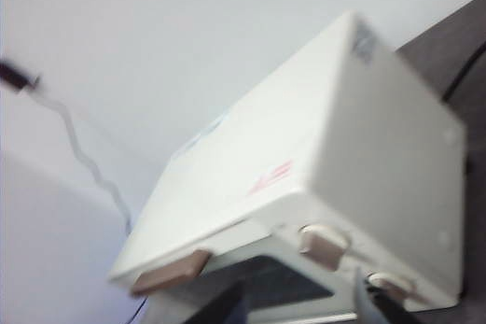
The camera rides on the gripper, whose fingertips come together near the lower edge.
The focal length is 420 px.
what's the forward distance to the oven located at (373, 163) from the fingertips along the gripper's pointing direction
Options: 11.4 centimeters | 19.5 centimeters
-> 19.5 centimeters
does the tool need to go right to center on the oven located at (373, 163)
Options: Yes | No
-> Yes
